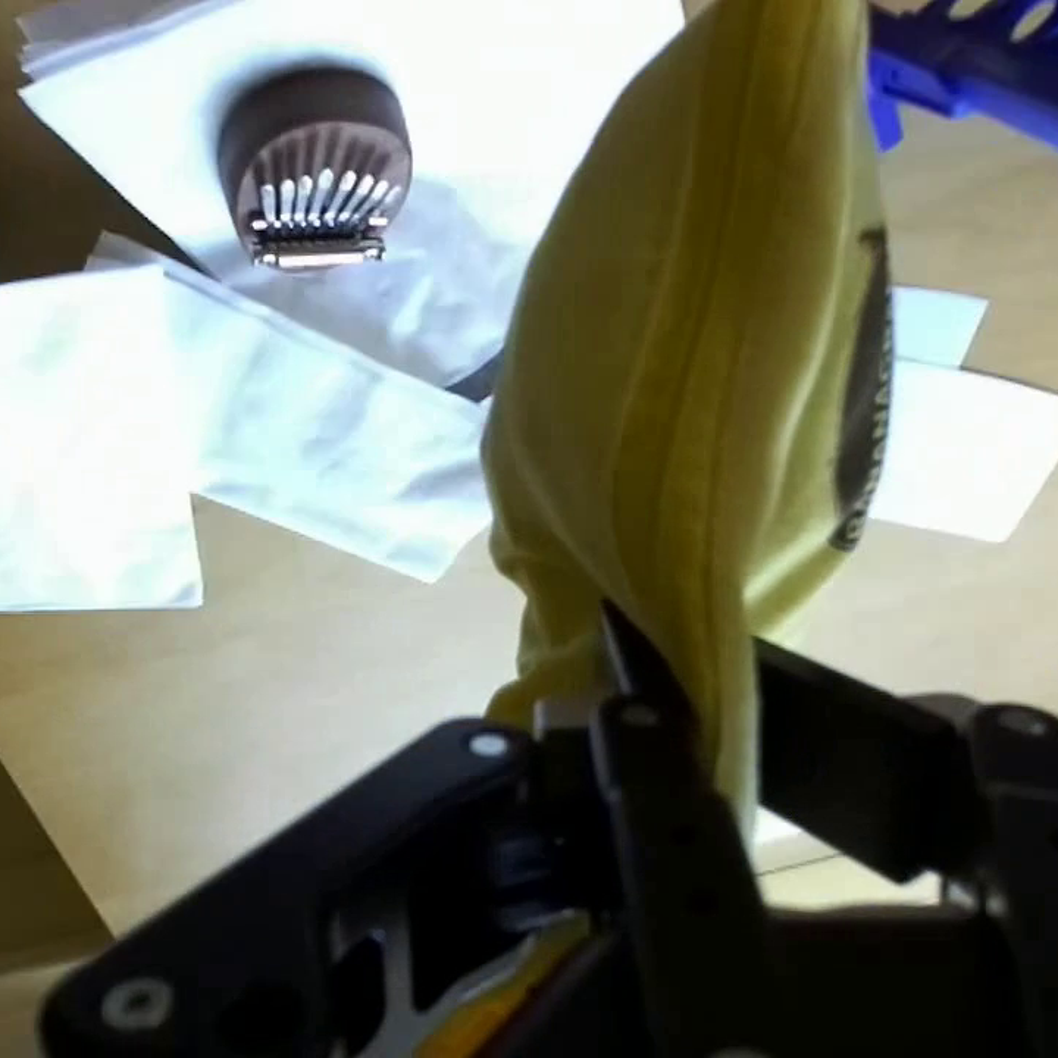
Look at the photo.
How broad is the little thumb piano? Roughly is fine.
=> 2in
Guess how far the soft yellow cloth banana is from the lens.
a. 12in
b. 57in
c. 5in
d. 26in
=> c
Please tell me the depth of the little thumb piano as seen from the camera.
a. 49in
b. 23in
c. 103in
d. 11in
=> d
